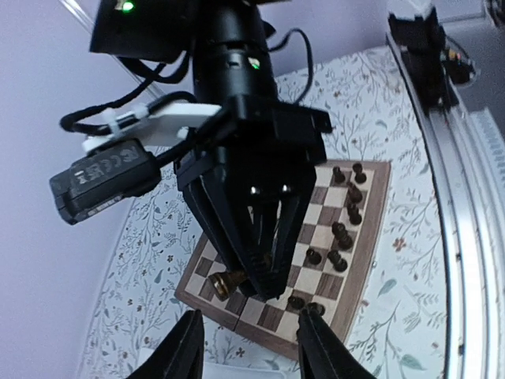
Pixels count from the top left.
Input: Do we move right or left to line up with the dark pawn at pixel column 360, row 177?
Output: Right.
Input: Alignment to the board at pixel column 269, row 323, two components please: lateral and vertical.
Output: Right 2.3 centimeters and down 20.4 centimeters.
Input: How far should the end effector advance along its axis to be level with the dark pawn at pixel column 360, row 177?
Output: Roughly 26.2 centimeters.
